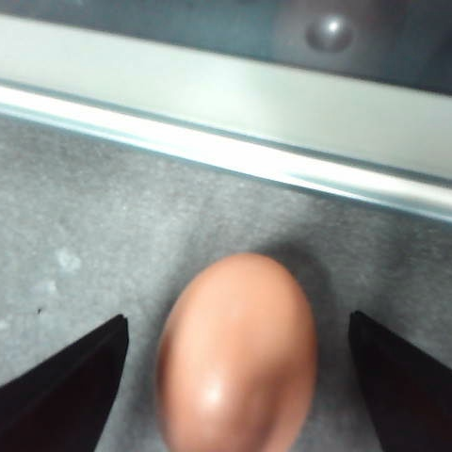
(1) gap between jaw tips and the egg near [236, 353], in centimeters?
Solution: 1.9 centimetres
